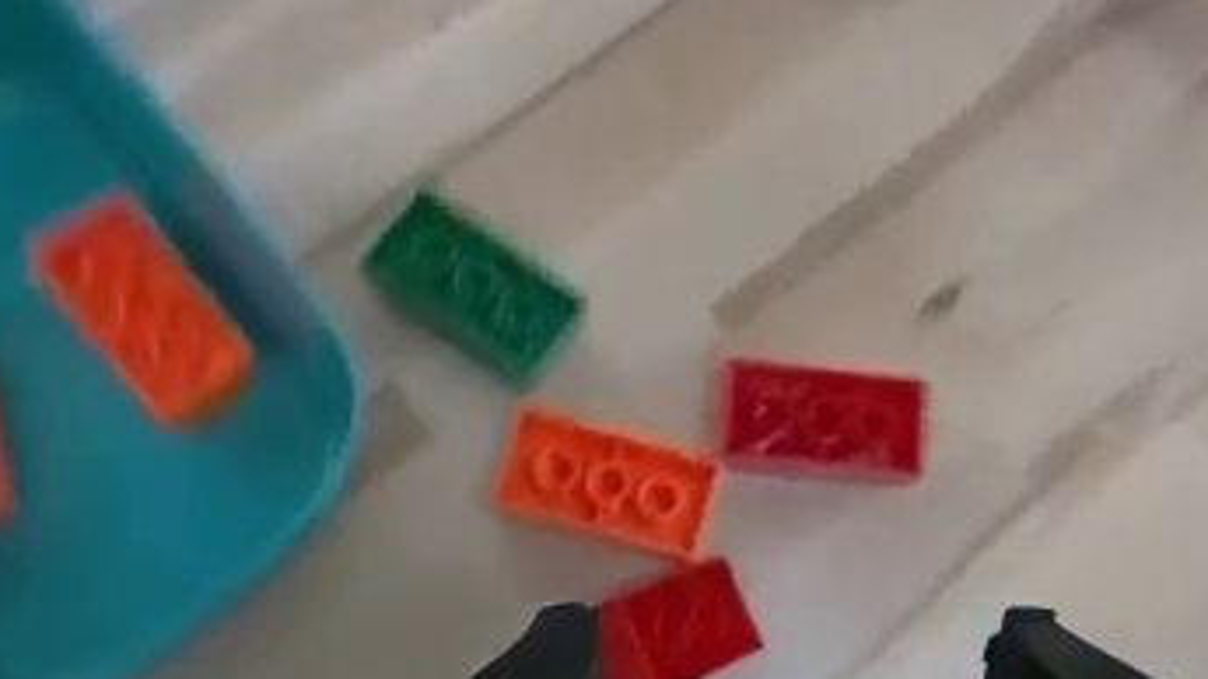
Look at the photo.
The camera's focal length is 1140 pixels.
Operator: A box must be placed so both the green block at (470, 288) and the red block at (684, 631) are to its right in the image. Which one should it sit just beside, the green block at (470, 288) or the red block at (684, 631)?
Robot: the green block
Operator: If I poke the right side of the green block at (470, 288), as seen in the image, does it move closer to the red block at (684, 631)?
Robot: no
